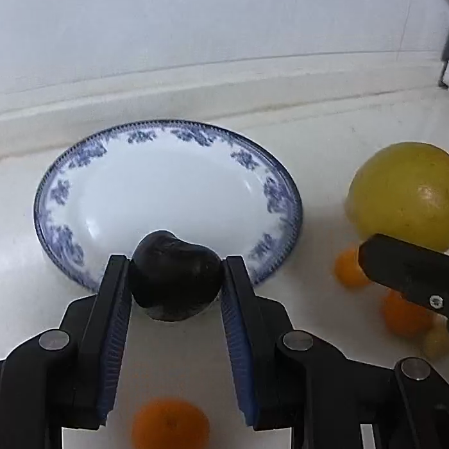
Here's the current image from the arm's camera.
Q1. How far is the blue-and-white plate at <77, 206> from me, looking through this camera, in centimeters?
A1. The blue-and-white plate at <77, 206> sits about 32 centimeters away.

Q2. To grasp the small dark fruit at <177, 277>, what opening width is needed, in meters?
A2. Approximately 0.03 meters.

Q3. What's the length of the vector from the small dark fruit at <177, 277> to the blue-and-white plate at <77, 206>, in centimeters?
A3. About 22 centimeters apart.

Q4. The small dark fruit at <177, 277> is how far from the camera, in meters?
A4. I'd estimate 0.11 meters.

